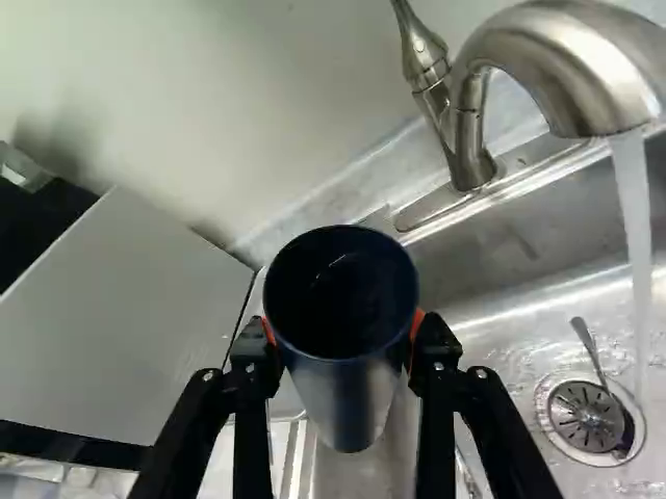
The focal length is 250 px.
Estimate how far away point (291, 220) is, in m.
0.517
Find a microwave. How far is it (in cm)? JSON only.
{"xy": [126, 321], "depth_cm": 35.4}
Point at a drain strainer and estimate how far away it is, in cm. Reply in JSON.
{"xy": [585, 416], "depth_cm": 31.1}
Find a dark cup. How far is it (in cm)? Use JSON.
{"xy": [343, 392], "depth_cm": 10.8}
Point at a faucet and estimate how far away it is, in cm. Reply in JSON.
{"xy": [561, 64], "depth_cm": 10.4}
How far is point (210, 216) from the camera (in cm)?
55.3
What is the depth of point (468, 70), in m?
0.175
